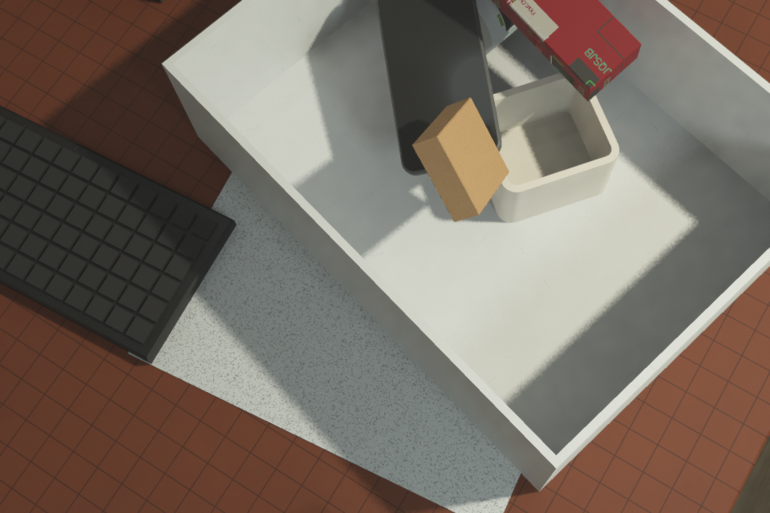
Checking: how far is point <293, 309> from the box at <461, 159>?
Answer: In the real scene, point <293, 309> and the box at <461, 159> are separated by 191 millimetres, point to point.
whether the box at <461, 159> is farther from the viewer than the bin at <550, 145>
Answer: No
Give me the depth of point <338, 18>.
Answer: Point <338, 18> lies at roughly 874 millimetres from the camera.
